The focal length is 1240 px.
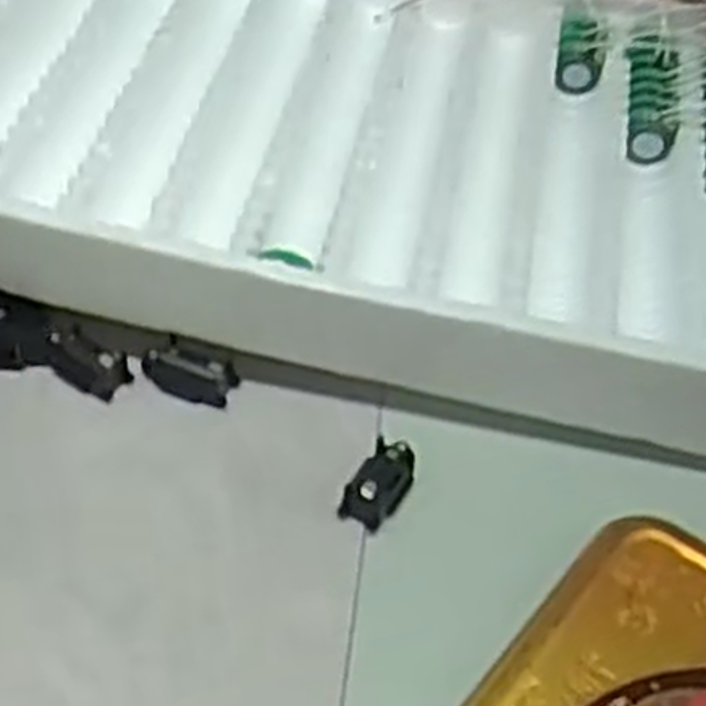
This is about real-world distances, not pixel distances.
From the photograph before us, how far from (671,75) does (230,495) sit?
278 millimetres

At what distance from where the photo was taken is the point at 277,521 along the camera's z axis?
41.6 centimetres

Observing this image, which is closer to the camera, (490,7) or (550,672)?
(550,672)

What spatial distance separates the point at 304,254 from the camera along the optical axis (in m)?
0.447

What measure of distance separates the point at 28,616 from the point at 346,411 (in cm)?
13.3

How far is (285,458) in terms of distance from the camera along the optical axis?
434mm

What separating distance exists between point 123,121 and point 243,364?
11.1 cm

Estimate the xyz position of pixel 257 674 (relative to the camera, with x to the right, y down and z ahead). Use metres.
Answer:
(-0.029, 0.097, 0.379)

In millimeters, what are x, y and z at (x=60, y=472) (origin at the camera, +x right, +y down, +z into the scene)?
(-100, 41, 422)

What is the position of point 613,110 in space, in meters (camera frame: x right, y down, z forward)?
(0.112, -0.105, 0.537)

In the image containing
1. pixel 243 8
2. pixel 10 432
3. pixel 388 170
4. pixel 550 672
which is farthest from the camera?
pixel 243 8

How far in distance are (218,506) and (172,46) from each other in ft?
0.695

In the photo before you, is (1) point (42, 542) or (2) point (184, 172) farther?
(2) point (184, 172)

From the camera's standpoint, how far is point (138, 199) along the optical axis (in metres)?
0.455

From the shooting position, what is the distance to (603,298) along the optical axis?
452 millimetres

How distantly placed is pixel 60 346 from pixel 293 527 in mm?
112

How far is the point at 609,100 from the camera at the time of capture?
542mm

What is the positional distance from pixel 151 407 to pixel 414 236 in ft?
0.377

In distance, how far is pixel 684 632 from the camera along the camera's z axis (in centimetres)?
38.9

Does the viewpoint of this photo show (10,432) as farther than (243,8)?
No

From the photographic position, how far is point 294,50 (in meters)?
0.531

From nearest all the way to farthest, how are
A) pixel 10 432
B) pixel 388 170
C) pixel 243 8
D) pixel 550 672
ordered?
1. pixel 550 672
2. pixel 10 432
3. pixel 388 170
4. pixel 243 8

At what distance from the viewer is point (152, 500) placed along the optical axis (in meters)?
0.418
